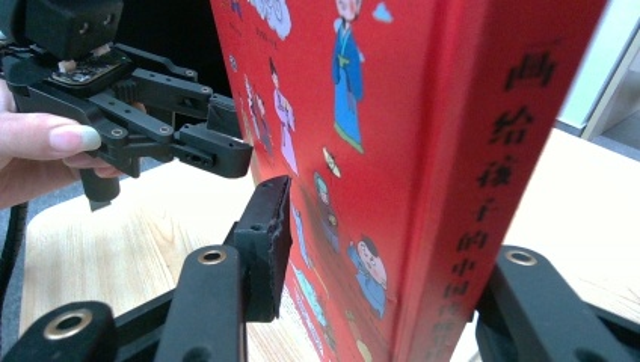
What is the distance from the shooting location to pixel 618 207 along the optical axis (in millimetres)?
316

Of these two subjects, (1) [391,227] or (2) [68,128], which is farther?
(2) [68,128]

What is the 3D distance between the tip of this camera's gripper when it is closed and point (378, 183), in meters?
0.060

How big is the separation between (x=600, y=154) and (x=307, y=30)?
1.501 ft

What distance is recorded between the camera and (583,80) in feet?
4.073

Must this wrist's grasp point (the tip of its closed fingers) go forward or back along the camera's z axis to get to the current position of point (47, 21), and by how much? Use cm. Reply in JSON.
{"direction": "forward", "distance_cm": 5.4}

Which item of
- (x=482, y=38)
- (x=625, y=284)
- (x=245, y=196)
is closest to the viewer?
(x=482, y=38)

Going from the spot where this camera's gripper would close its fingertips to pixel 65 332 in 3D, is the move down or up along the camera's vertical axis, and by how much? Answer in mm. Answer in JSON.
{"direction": "down", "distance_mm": 17}

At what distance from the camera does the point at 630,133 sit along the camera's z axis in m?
1.382

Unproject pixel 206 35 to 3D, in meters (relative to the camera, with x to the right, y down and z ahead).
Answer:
(-0.427, -0.552, 1.234)

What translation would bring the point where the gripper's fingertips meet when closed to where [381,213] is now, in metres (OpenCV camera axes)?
(0.002, -0.001, -0.058)

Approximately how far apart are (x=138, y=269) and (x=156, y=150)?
17.4 cm

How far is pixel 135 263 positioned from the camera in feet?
0.994

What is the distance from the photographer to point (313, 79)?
6.5 centimetres

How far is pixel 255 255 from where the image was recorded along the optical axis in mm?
70

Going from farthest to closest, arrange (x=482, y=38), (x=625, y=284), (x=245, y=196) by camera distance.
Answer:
(x=245, y=196)
(x=625, y=284)
(x=482, y=38)

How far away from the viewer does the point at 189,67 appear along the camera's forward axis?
1260 mm

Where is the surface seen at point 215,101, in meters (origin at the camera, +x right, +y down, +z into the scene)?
(-0.067, -0.052, 0.212)

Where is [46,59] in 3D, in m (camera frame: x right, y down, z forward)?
(-0.151, -0.067, 0.179)

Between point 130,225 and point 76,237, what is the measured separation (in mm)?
54

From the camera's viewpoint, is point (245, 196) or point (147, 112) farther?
point (245, 196)

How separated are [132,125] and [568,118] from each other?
1640 mm

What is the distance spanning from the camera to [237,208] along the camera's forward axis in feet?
1.142

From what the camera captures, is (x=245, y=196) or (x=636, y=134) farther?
(x=636, y=134)

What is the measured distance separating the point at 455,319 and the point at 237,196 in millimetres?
321

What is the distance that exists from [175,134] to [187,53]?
1217 mm

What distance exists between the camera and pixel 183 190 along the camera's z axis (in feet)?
1.240
